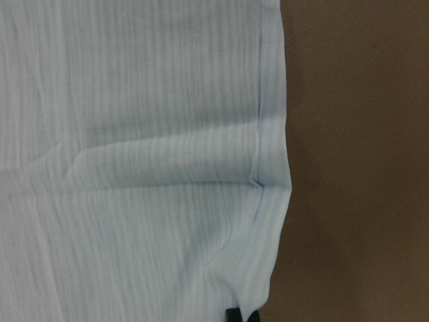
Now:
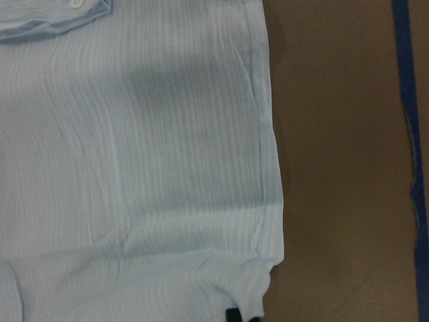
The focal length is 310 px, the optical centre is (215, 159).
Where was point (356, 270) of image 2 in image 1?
[373, 210]
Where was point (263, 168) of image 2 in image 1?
[262, 70]
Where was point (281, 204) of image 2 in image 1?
[283, 116]
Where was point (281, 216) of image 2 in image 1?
[281, 135]
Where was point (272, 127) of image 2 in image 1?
[278, 15]
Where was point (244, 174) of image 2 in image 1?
[237, 78]
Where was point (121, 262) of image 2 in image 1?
[60, 197]
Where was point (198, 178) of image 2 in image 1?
[173, 83]
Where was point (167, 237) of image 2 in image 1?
[126, 163]
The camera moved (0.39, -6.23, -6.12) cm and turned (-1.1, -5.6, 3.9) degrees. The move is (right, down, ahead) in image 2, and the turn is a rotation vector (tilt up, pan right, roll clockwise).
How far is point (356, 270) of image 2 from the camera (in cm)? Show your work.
In image 1: (373, 210)
Lens distortion: small
With the camera's turn undone = (373, 210) rotated by (1.1, 5.6, -3.9) degrees = (416, 194)
Disparity in y = 194 − 270 = -76 px
Pixels from centre = 194 − 159 = 35 px
Depth = (focal length × move down − pixels from centre × move ahead) / disparity = (310 × (-6.23) − 35 × (-6.12)) / (-76) = (-1931.3 − (-214.2)) / (-76) = -1717.1 / (-76) = 22.6 cm
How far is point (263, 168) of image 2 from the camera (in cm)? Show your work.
In image 1: (262, 70)
Lens distortion: small
With the camera's turn undone = (262, 70) rotated by (1.1, 5.6, -3.9) degrees = (287, 58)
Disparity in y = 58 − 168 = -110 px
Pixels from centre = 58 − 159 = -101 px
Depth = (focal length × move down − pixels from centre × move ahead) / disparity = (310 × (-6.23) − (-101) × (-6.12)) / (-110) = (-1931.3 − 618.12) / (-110) = -2549.42 / (-110) = 23.2 cm
